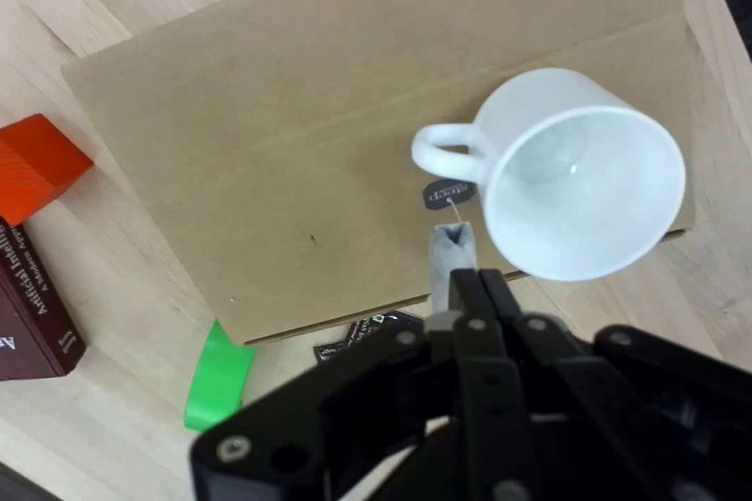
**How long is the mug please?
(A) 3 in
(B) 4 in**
(B)

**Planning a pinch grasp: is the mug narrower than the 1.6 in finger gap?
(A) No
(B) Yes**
(A)

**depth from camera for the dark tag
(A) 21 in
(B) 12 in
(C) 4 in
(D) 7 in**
(B)

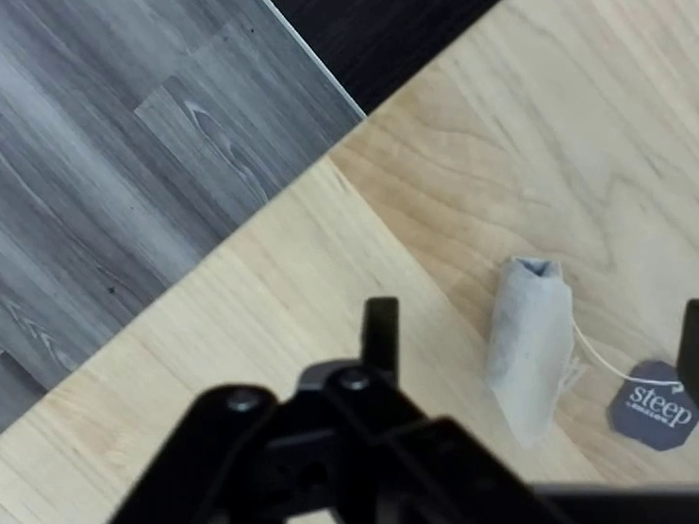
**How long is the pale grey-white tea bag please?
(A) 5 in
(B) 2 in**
(B)

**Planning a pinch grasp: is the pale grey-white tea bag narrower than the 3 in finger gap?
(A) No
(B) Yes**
(B)

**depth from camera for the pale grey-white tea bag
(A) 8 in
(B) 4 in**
(A)

